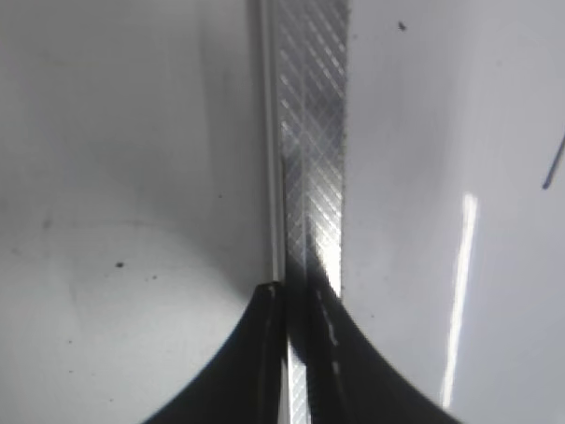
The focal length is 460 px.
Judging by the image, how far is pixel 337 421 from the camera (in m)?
0.066

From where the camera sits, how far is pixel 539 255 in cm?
13.6

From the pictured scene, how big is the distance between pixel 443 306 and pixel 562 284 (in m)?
0.040

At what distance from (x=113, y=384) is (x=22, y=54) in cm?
9.0

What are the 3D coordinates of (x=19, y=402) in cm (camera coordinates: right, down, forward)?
(-7.2, 5.2, 12.7)

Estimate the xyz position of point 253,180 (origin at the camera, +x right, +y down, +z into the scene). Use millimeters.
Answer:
(-7, -7, 107)

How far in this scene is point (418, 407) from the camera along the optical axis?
0.227 ft

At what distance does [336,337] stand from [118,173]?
58 millimetres

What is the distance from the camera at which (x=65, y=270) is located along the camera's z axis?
0.375ft

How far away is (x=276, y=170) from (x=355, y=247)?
0.033m

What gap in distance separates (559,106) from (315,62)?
0.071 meters

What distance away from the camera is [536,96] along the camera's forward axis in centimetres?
11.5

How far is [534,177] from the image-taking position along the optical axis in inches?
4.87

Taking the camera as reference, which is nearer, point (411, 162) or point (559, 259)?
point (411, 162)

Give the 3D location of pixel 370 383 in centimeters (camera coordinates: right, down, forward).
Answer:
(1.4, 2.8, 7.6)

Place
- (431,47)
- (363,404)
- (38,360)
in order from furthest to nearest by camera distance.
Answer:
(38,360), (431,47), (363,404)

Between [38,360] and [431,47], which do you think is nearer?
[431,47]

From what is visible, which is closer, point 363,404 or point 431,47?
point 363,404

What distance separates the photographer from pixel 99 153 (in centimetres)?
9.8

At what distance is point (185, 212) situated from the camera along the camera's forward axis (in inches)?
4.27

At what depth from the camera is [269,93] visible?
99mm

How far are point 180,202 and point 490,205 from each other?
8.1 centimetres

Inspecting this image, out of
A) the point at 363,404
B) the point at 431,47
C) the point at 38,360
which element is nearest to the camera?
the point at 363,404
